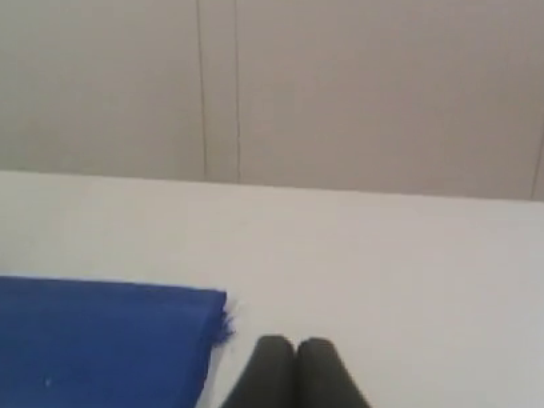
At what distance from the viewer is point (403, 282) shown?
0.60m

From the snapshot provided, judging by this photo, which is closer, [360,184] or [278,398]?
[278,398]

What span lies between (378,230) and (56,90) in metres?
0.59

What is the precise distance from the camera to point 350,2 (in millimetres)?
935

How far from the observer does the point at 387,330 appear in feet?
1.75

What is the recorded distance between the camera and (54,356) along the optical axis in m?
0.49

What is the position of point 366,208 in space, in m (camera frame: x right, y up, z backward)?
(0.106, -0.005, -0.739)

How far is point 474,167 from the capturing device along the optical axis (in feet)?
3.38

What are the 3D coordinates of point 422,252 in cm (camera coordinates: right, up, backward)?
(14.9, -4.8, -64.7)

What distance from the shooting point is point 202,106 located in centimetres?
101.6

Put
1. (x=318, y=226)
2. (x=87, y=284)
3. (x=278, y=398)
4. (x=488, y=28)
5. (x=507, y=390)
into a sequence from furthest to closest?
(x=488, y=28) > (x=318, y=226) > (x=87, y=284) > (x=507, y=390) > (x=278, y=398)

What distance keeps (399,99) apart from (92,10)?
468mm

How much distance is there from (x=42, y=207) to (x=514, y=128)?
0.69 m

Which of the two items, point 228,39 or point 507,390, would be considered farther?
point 228,39

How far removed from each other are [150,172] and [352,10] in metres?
0.41

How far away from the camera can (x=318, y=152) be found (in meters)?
1.04

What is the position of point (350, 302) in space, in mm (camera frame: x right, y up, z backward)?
(68, -86, -571)

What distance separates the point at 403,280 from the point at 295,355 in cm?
51.0

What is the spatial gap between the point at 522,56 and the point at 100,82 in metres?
0.63

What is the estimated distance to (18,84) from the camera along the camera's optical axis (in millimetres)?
1027

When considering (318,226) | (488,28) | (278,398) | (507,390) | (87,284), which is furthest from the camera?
(488,28)

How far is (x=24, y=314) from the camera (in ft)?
1.77

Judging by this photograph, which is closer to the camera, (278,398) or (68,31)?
(278,398)
